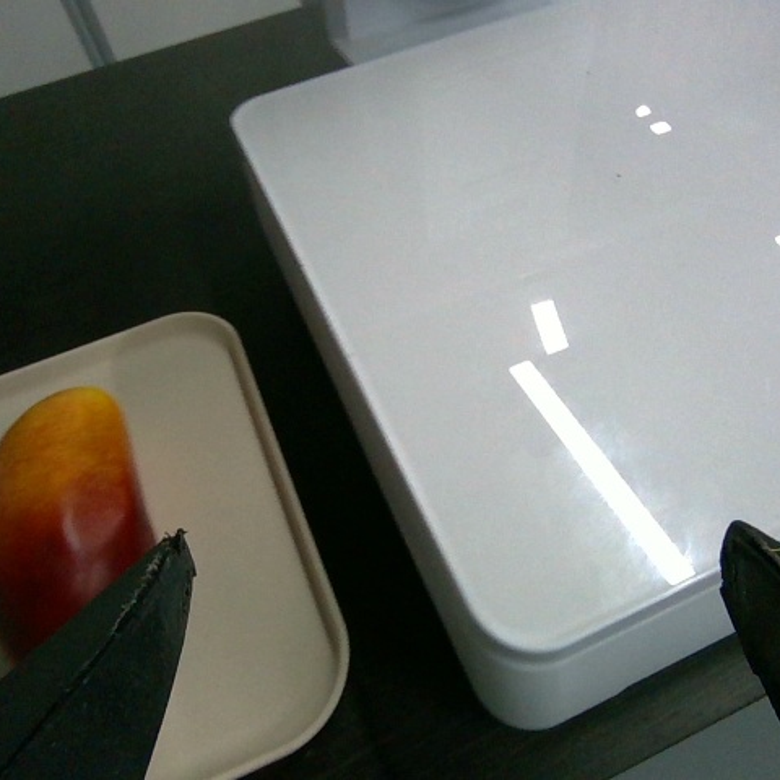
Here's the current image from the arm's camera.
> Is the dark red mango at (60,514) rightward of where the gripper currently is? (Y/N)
N.
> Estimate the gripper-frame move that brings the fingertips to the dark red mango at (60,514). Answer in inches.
Shift 4.9 in left, 3.1 in down and 4.1 in forward.
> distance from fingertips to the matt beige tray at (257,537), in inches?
Distance is 7.3 in.
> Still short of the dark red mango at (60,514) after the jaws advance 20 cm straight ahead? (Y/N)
N.
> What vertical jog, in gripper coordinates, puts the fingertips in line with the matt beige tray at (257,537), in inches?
Go 4.5 in down.
